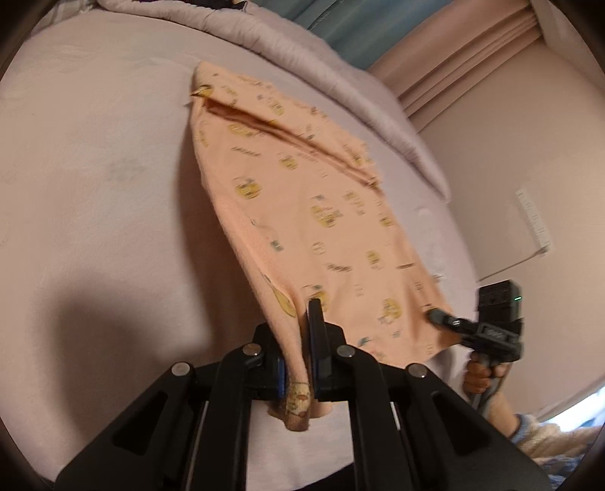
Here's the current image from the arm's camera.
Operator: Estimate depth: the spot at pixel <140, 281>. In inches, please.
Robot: 3.9 inches.
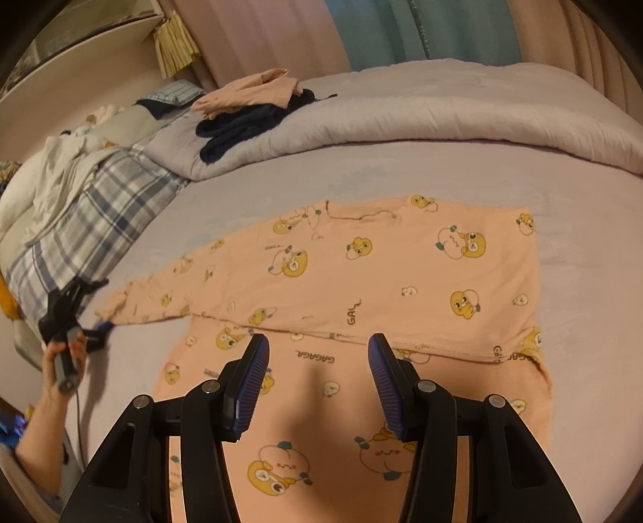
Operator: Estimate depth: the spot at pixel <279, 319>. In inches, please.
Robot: 7.6 inches.
